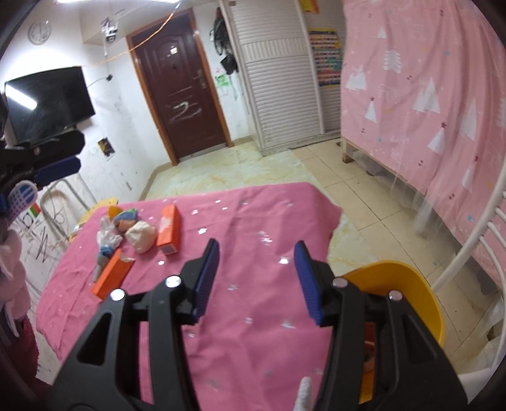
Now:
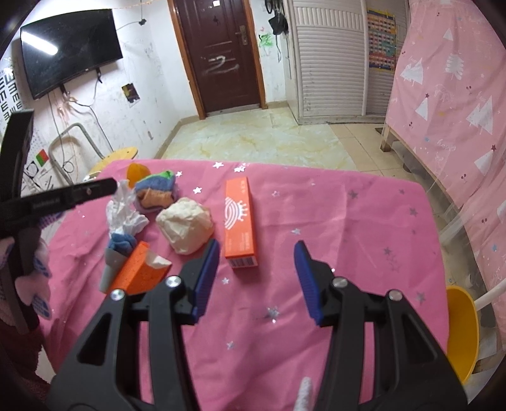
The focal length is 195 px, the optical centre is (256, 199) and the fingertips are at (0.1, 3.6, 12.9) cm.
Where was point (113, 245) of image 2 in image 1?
[101, 253]
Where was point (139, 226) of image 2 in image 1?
[117, 242]
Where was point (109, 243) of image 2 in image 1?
[99, 252]
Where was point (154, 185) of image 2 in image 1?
[125, 217]
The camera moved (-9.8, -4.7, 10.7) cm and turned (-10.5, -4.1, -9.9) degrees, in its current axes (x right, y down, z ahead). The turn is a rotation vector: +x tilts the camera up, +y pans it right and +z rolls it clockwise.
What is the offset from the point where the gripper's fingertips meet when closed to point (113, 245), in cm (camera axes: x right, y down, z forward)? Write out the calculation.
Same point in image 1: (101, 253)
Lens distortion: large, but it has little effect on this depth
Corrected for the turn = (101, 253) rotated by (10.5, 4.1, 9.9) degrees = (122, 190)
Shift in y = 190 - 245 = -55 px
Pixels from centre = 190 - 199 = -9 px
Depth = (focal length × move down - pixels from centre × move ahead) / shift = (195 × (-4.7) - (-9) × 10.7) / (-55) = (-916.5 - (-96.3)) / (-55) = -820.2 / (-55) = 14.9 cm
Right of the camera ≈ -14.0 cm
Down from the camera ≈ 4.5 cm
From the fingertips = (right, down, depth) - fingertips = (-14.0, 4.5, 14.9) - (0.1, 3.6, 12.9) = (-14.1, 0.9, 2.0) cm
Would closing now pinch that exact spot? no
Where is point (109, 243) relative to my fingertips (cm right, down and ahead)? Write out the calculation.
Same point in image 1: (99, 252)
Lens distortion: large, but it has little effect on this depth
Corrected for the turn = (99, 252) rotated by (10.5, 4.1, 9.9) degrees = (120, 189)
Shift in y = 189 - 243 = -54 px
Pixels from centre = 189 - 199 = -10 px
Depth = (focal length × move down - pixels from centre × move ahead) / shift = (195 × (-4.7) - (-10) × 10.7) / (-54) = (-916.5 - (-107)) / (-54) = -809.5 / (-54) = 15.0 cm
Right of the camera ≈ -14.6 cm
Down from the camera ≈ 4.3 cm
From the fingertips = (right, down, depth) - fingertips = (-14.6, 4.3, 15.0) - (0.1, 3.6, 12.9) = (-14.7, 0.7, 2.1) cm
Would closing now pinch that exact spot? no
